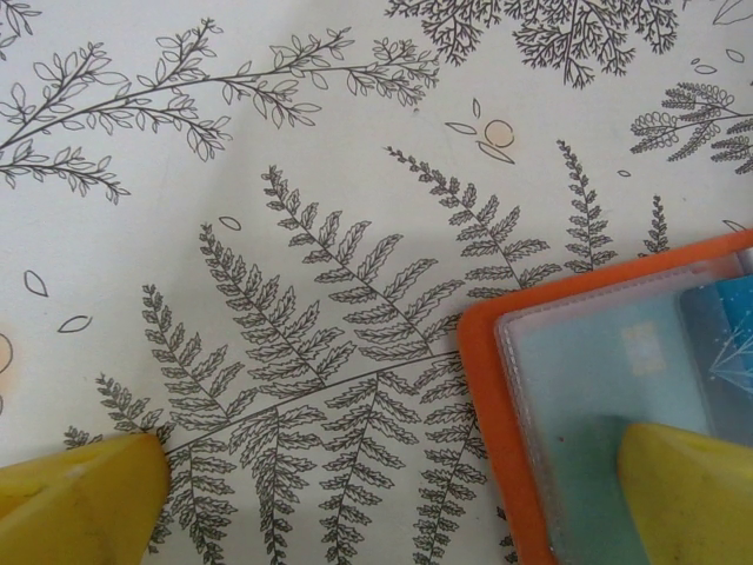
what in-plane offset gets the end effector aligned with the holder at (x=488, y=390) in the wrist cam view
Move the gripper 2.2 cm right and 0.7 cm up.
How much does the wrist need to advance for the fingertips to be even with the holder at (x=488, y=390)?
It's 1.1 cm.
